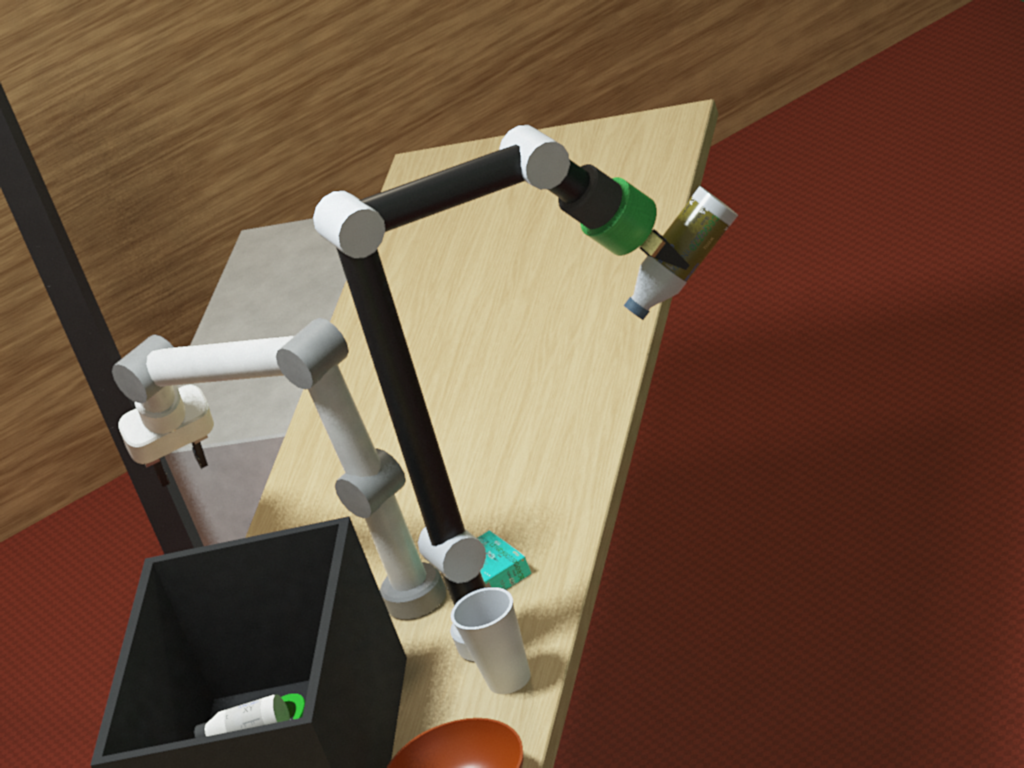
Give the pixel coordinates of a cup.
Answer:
(493, 638)

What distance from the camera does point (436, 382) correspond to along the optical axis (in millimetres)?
4627

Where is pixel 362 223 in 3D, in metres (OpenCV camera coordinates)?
(-0.166, -0.178, 3.766)

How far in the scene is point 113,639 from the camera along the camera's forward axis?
19.650 ft

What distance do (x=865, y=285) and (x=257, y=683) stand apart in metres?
2.331

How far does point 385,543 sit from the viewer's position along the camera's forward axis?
4.139m

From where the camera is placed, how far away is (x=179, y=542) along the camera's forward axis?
17.630 feet

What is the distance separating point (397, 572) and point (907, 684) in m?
1.323

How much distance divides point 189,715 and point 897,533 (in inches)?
71.16

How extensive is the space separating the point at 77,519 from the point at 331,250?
2.852 feet

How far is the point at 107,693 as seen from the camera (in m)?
5.857

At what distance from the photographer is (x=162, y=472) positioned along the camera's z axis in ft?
14.410

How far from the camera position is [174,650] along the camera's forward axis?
13.334ft

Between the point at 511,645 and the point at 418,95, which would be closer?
the point at 511,645

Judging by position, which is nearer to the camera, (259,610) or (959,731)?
(259,610)

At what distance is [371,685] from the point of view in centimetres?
395.0

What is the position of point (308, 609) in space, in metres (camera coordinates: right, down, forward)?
(-0.245, 0.271, 4.078)
